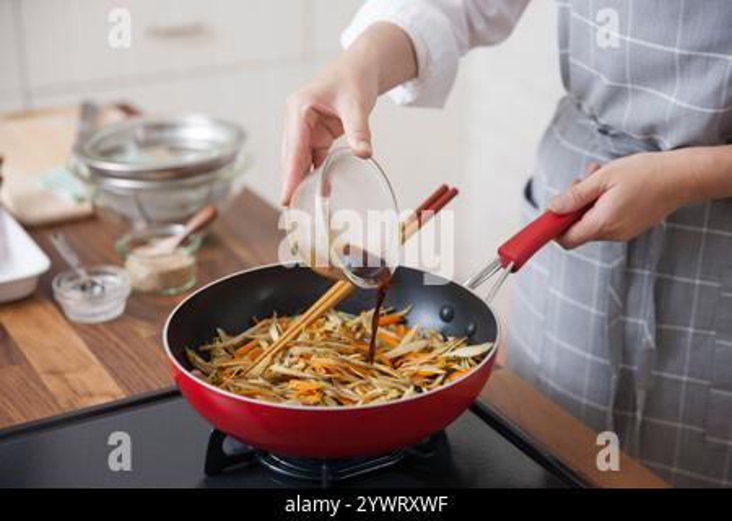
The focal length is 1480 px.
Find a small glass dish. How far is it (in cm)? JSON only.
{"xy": [160, 264], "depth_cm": 149.9}
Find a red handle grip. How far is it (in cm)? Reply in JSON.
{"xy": [537, 236], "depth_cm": 125.5}
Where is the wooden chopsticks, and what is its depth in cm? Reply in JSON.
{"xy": [348, 285], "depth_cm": 129.0}
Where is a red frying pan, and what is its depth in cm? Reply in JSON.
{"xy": [345, 420], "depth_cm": 109.6}
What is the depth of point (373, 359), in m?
1.246
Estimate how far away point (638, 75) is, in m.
1.381
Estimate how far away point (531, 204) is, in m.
1.578
